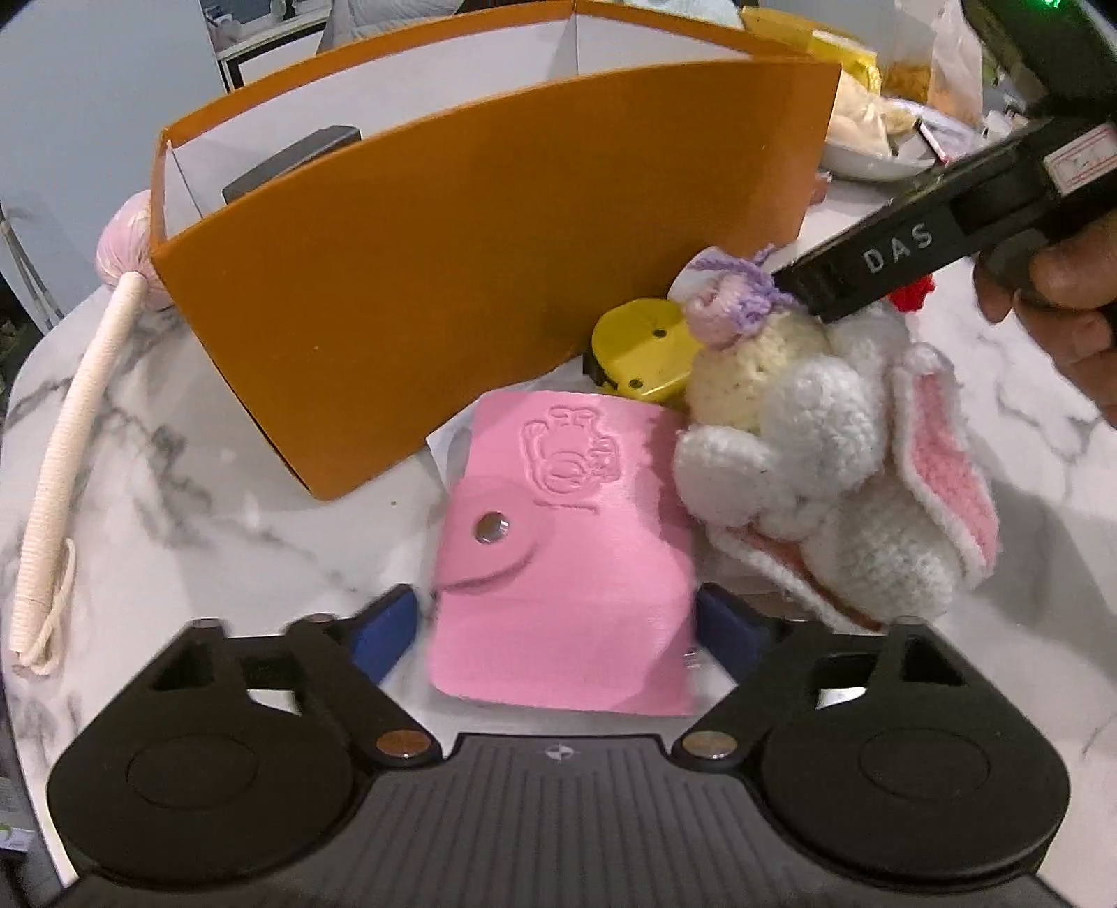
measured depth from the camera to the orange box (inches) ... 5.6
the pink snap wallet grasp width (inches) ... 2.8
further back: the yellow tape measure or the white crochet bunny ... yellow tape measure
